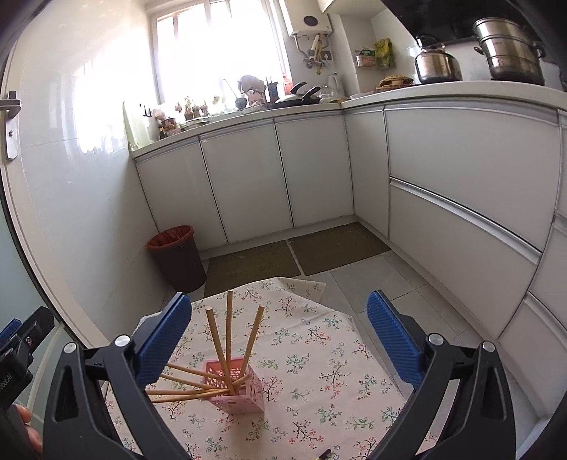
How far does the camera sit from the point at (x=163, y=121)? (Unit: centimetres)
135 centimetres

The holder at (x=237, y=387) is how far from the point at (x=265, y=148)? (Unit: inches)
42 inches

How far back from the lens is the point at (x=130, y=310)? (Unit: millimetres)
708 millimetres

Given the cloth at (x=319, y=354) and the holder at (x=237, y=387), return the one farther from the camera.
the cloth

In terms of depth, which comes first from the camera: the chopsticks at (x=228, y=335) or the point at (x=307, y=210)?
the chopsticks at (x=228, y=335)

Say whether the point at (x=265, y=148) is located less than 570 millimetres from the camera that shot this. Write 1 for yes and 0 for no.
0

